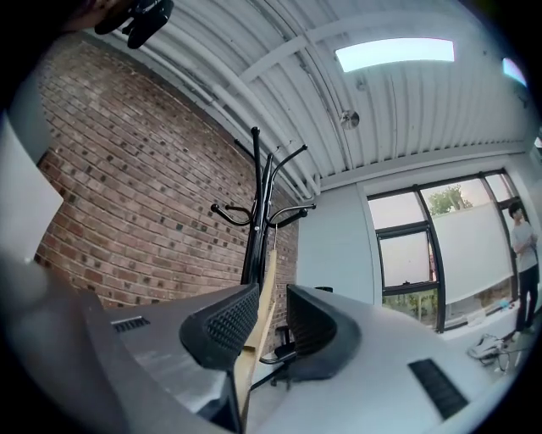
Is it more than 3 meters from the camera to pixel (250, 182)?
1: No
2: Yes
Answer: 1
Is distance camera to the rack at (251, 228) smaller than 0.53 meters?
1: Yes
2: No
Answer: 1
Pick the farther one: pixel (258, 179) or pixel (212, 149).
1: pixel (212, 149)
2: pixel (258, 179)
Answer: 1
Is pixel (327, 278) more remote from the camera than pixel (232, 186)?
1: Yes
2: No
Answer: 1
